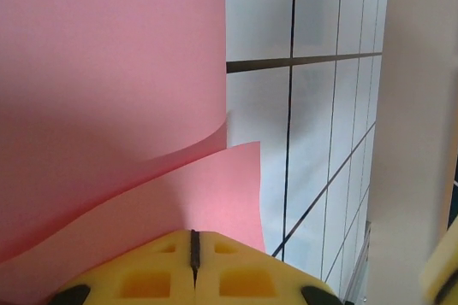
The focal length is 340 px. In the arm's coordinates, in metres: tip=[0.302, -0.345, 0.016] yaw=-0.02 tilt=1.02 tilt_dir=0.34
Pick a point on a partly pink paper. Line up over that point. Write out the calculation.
Partly pink paper: pixel (210, 195)
Spot straight below the gripper: (169, 239)
Offset right in the picture ≈ 0.019 m
Offset up in the picture ≈ 0.007 m
Picture right, in the arm's axes = (cos(yaw), sin(yaw)) = (cos(-0.02), sin(-0.02)) = (1.000, -0.020)
Picture up, in the arm's axes = (-sin(yaw), cos(yaw)) = (0.020, 1.000)
Move = offset right × picture right + offset up × picture up = 0.019 × (1.000, -0.020) + 0.007 × (0.020, 1.000) = (0.019, 0.007) m
Target = tip + move = (0.302, -0.345) + (0.019, 0.007) = (0.321, -0.338) m
Distance to move = √(0.019² + 0.007²) = 0.02025 m
Lined up already (within 0.02 m)? 0.02025 ≥ 0.02, so no
